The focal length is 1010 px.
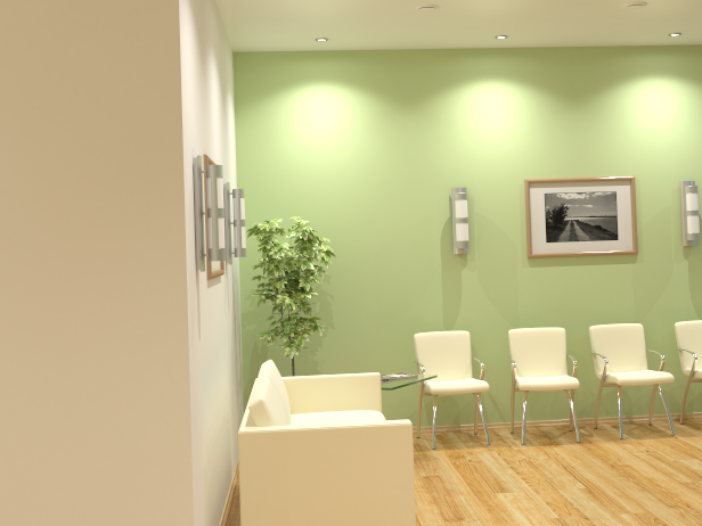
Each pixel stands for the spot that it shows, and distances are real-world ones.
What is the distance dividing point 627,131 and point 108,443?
5.89 metres

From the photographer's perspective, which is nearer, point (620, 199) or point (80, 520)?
point (80, 520)

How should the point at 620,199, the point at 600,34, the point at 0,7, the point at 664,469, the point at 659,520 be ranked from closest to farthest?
the point at 0,7, the point at 659,520, the point at 664,469, the point at 600,34, the point at 620,199

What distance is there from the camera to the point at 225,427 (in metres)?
6.63

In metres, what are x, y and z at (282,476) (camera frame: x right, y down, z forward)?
(-0.34, 1.06, 5.10)

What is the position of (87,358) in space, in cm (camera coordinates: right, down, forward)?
(-118, 42, 462)

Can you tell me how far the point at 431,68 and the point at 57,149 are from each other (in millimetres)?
4804

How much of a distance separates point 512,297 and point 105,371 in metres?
4.94

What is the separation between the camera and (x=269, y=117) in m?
8.72

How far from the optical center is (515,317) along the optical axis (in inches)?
349

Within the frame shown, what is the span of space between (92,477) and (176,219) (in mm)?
1213

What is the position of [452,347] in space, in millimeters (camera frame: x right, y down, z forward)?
(874, 724, 8653)

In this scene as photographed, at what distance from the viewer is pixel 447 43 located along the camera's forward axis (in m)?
8.58

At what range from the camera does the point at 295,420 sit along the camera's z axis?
666 centimetres

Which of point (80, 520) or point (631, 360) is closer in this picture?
point (80, 520)

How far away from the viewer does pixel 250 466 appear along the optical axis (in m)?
5.08

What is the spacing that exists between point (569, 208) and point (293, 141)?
2500mm

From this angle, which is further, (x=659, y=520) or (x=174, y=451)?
(x=659, y=520)

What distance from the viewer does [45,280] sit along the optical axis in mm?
4601

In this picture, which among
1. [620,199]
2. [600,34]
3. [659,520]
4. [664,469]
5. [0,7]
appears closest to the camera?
[0,7]

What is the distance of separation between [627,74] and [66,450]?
620cm

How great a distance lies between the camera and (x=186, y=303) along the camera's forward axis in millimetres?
4636

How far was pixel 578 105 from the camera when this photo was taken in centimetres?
886
